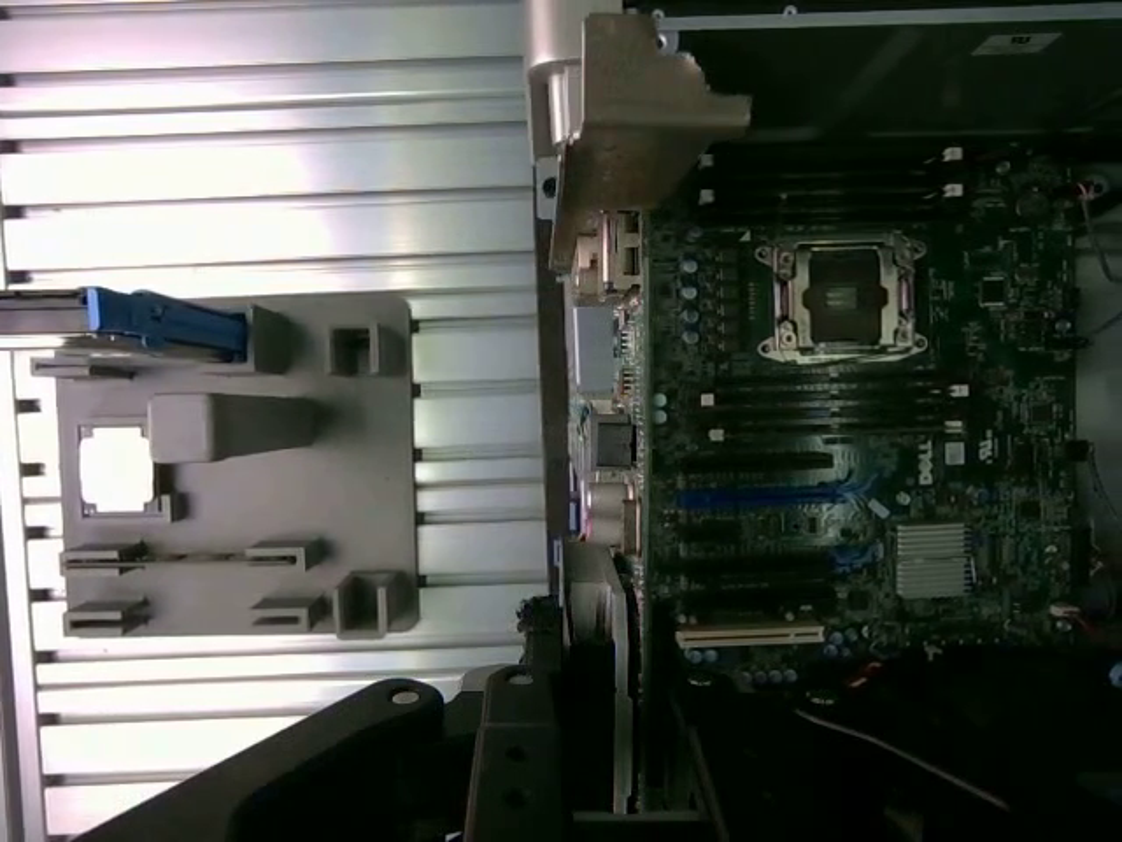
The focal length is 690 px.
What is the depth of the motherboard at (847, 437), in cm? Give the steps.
Actual size: about 29.3 cm
Edge pixels: (847, 162), (847, 658)
Apparent size = 658 - 162 = 496 px
Distance = focal length * actual size / apparent size = 690 * 29.3 / 496 = 40.8 cm
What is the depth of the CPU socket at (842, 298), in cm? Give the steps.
Actual size: about 8.2 cm
Edge pixels: (775, 300), (913, 297)
Apparent size = sqrt((913 - 775)^2 + (300 - 297)^2) = 138 px
Distance = focal length * actual size / apparent size = 690 * 8.2 / 138 = 41.0 cm
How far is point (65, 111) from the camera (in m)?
0.42
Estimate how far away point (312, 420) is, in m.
0.42
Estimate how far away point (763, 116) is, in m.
0.36
